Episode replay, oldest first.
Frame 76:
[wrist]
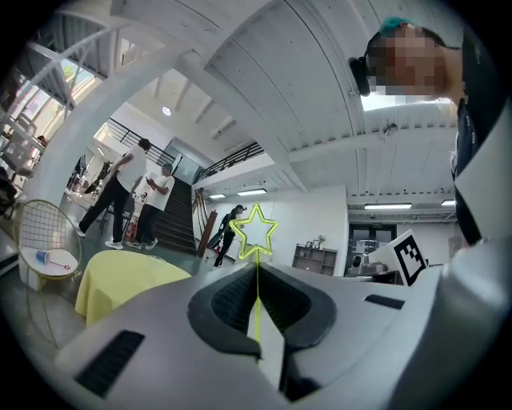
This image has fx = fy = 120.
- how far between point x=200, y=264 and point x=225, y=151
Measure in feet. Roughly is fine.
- approx. 23 feet
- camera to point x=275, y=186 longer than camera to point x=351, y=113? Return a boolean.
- true
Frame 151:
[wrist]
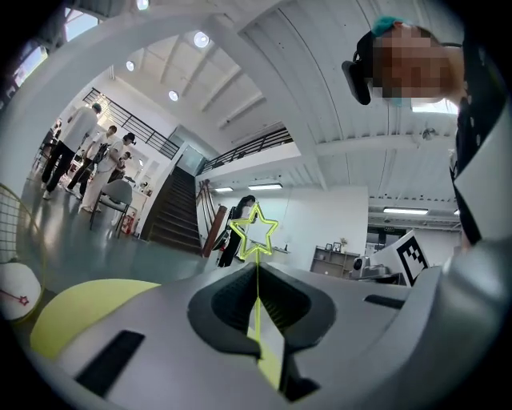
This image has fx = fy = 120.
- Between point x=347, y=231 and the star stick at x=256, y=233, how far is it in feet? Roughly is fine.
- approx. 7 feet
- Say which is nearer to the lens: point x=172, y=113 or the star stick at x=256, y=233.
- the star stick at x=256, y=233
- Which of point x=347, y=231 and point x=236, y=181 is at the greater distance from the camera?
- point x=236, y=181
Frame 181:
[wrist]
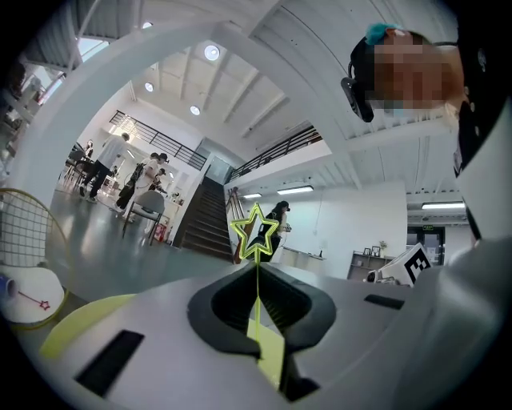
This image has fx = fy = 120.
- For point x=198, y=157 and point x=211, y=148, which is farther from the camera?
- point x=211, y=148
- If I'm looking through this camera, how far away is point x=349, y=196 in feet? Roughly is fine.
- approx. 7 feet
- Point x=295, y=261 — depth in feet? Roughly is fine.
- approx. 8 feet
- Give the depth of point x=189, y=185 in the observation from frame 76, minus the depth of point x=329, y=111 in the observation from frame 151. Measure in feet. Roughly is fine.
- 16 feet
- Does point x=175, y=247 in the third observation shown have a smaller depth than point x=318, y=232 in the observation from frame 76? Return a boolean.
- true
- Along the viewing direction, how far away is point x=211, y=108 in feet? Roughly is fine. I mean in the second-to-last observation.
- approx. 16 feet
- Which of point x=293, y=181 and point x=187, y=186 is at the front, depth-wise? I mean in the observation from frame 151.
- point x=293, y=181
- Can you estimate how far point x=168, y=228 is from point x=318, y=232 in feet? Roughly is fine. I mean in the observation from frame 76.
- approx. 12 feet
